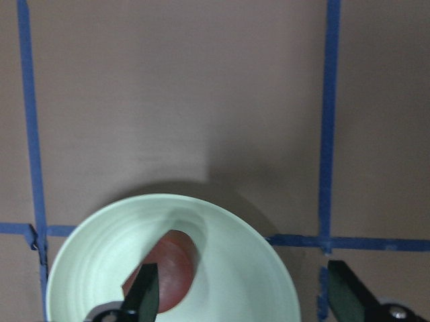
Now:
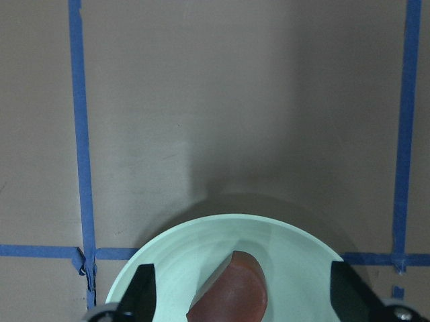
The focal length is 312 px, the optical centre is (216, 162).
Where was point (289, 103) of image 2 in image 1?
[224, 92]
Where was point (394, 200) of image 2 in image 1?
[321, 186]
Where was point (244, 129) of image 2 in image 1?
[181, 116]
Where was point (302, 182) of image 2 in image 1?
[236, 167]
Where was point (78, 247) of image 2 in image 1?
[30, 224]
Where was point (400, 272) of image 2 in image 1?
[326, 254]
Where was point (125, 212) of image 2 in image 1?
[73, 192]
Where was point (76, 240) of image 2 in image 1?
[29, 217]
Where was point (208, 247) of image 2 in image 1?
[147, 225]
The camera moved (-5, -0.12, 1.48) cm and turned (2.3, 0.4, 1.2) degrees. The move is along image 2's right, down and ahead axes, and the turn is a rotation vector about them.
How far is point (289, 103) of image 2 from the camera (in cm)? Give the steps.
Same point in image 1: (224, 92)
Lens distortion: small
With the camera's turn undone = (224, 92) rotated by (-2.3, -0.4, -1.2) degrees = (220, 105)
Disparity in x = 220 - 289 = -69 px
Pixels from centre = 220 - 216 = 4 px
Depth = (focal length * move right - pixels from centre * move ahead) / disparity = (312 * (-5) - 4 * 1.48) / (-69) = (-1560 - 5.92) / (-69) = -1565.92 / (-69) = 22.7 cm
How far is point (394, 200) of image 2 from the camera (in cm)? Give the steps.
Same point in image 1: (321, 186)
Lens distortion: small
With the camera's turn undone = (321, 186) rotated by (-2.3, -0.4, -1.2) degrees = (320, 196)
Disparity in x = 320 - 394 = -74 px
Pixels from centre = 320 - 216 = 104 px
Depth = (focal length * move right - pixels from centre * move ahead) / disparity = (312 * (-5) - 104 * 1.48) / (-74) = (-1560 - 153.92) / (-74) = -1713.92 / (-74) = 23.2 cm
